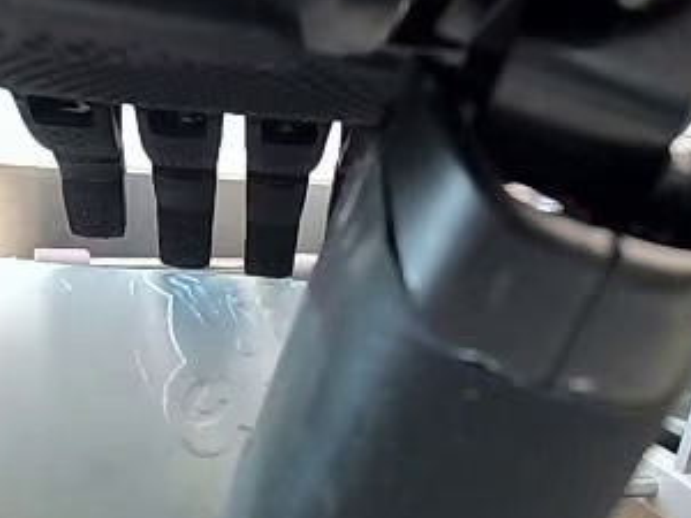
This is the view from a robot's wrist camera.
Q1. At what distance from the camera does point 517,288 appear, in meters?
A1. About 0.063 m from the camera.

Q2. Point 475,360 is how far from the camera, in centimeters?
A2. 6.6 cm or so.

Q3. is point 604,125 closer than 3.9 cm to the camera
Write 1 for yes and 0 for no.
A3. 0

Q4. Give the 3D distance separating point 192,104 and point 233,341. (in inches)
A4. I'd say 2.0 in.

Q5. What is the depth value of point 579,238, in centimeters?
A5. Roughly 6.2 cm from the viewpoint.

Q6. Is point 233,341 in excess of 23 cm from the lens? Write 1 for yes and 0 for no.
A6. 0

